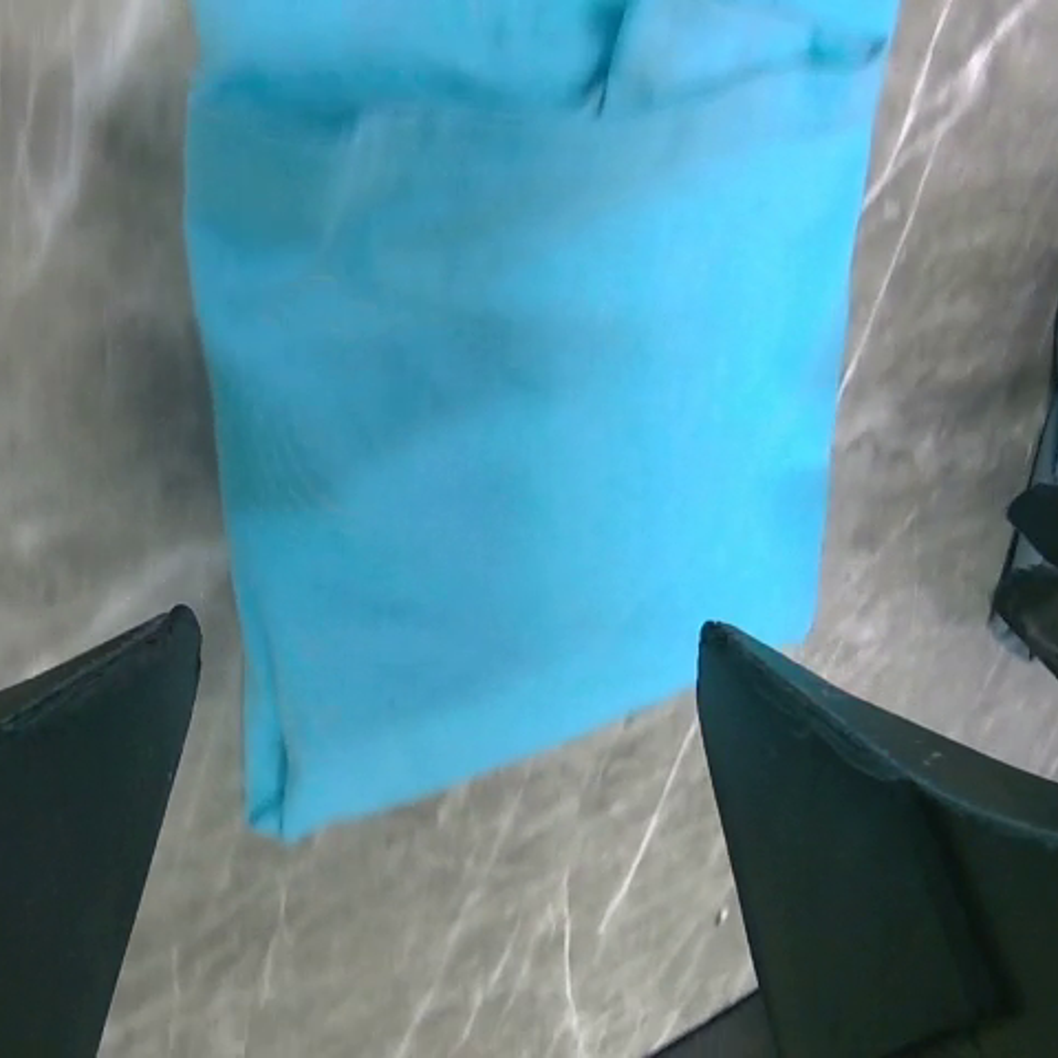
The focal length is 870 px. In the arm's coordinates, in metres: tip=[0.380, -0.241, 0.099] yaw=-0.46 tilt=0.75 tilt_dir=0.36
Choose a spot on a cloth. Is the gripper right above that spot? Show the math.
Cloth: pixel (519, 247)
Where the gripper would land: (301, 523)
Gap right in the image ≈ 0.057 m
Gap up in the image ≈ 0.061 m
Image right, in the arm's axes = (cos(yaw), sin(yaw)) = (cos(-0.46), sin(-0.46)) = (0.896, -0.444)
Image up, in the arm's axes = (-sin(yaw), cos(yaw)) = (0.444, 0.896)
Move = gap right · image right + gap up · image up = 0.057 · (0.896, -0.444) + 0.061 · (0.444, 0.896) = (0.078, 0.029) m
New position = tip + move = (0.380, -0.241) + (0.078, 0.029) = (0.458, -0.212) m
Distance to move = √(0.078² + 0.029²) = 0.083 m
Lined up (within 0.02 m)? 0.083 ≥ 0.02, so no
